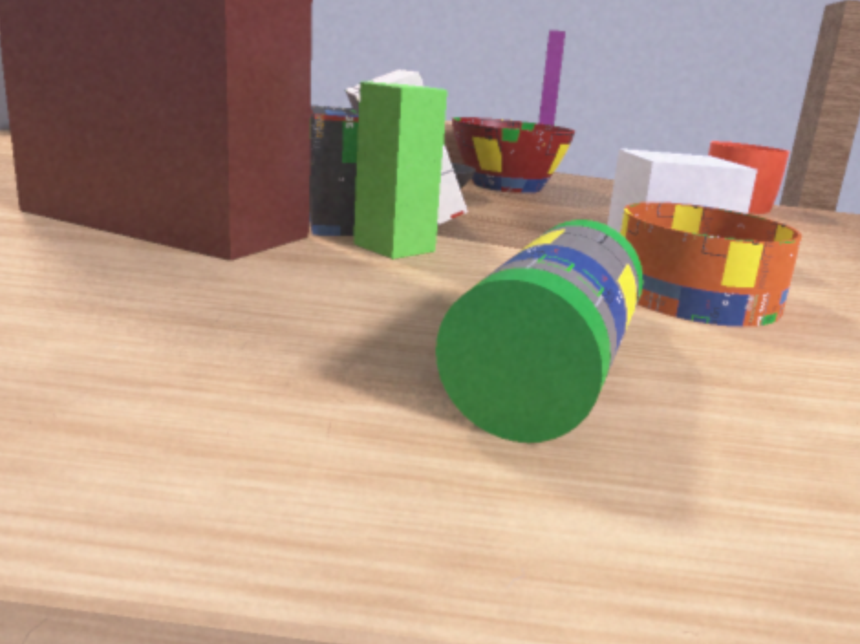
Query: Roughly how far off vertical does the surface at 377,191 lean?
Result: 0°
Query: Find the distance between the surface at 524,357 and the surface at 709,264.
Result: 16 centimeters
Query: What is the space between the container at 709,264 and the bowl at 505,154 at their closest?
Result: 23 centimeters
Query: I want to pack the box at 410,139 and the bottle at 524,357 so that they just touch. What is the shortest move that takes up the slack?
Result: 10 centimeters
